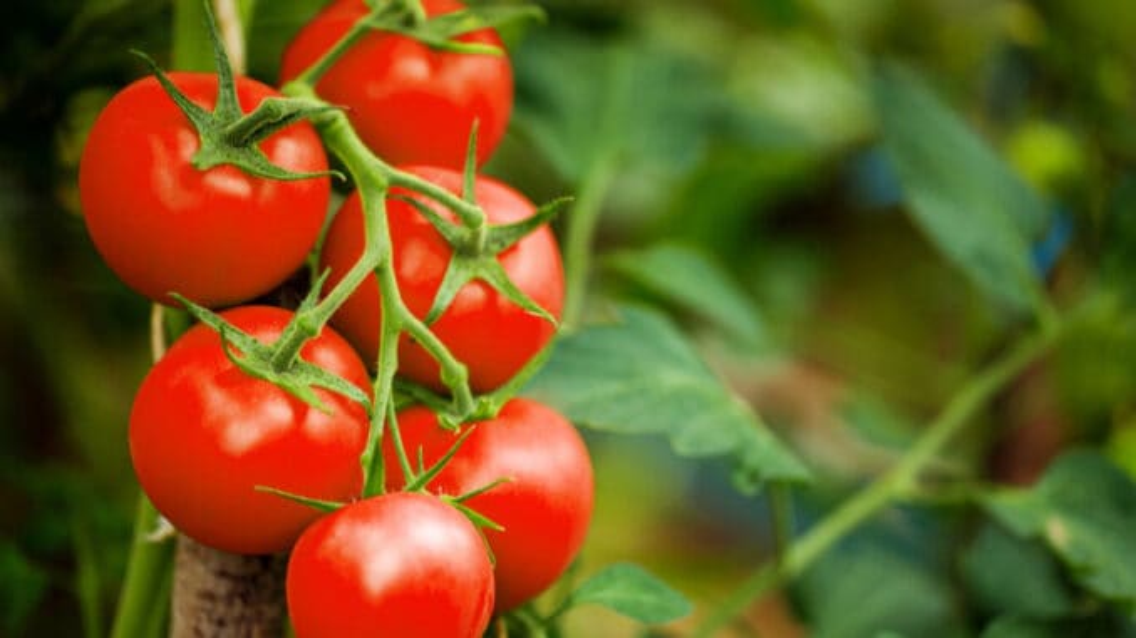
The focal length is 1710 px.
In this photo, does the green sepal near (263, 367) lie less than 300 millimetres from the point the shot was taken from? No
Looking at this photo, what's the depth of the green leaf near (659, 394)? ~570 millimetres
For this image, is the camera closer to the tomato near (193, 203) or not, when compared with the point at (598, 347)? Yes
